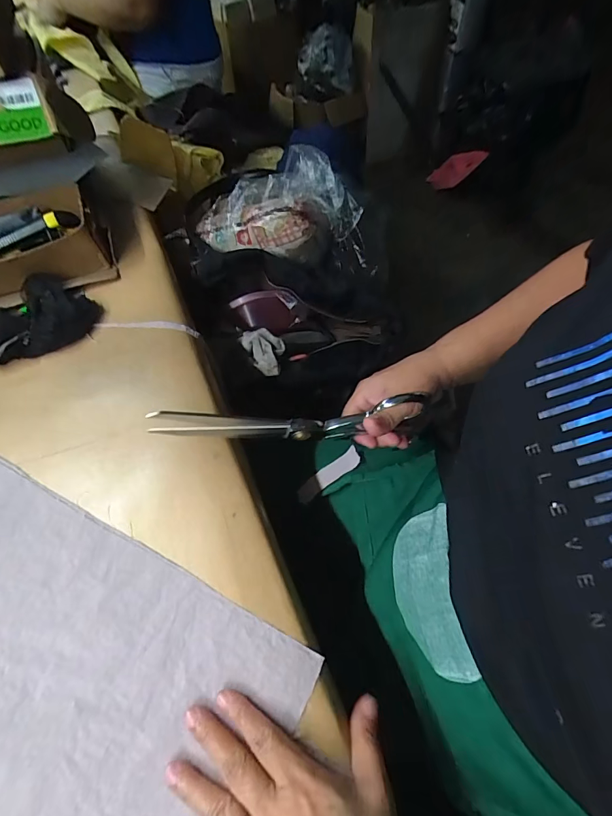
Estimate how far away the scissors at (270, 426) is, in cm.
32.6
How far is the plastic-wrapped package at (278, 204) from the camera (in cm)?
55.7
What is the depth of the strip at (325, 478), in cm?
44.9
